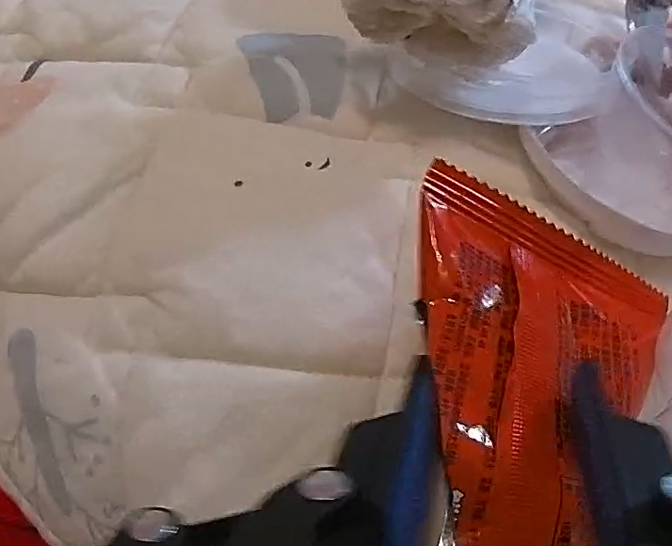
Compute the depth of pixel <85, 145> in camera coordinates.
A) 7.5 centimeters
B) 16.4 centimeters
B)
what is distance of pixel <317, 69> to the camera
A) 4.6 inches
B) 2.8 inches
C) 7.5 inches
C)
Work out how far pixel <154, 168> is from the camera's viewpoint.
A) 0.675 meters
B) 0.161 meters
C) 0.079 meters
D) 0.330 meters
B)
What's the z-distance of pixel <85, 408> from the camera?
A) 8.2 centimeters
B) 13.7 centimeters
B)
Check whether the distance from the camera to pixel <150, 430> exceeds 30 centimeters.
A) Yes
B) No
B)
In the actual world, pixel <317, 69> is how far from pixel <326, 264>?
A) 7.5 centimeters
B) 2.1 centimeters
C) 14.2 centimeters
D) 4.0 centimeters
A)
